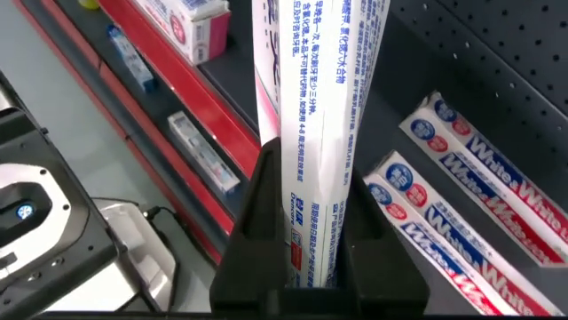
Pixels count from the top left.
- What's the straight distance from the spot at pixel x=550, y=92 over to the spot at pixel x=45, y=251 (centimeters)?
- 63.8 centimeters.
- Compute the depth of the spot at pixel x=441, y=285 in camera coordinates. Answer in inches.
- 10.9 inches.
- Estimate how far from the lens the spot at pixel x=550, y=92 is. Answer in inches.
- 13.2 inches.
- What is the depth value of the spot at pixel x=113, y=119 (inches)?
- 47.6 inches.
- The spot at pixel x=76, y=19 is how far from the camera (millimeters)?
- 805 millimeters.
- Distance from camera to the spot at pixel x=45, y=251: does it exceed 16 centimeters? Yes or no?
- Yes.
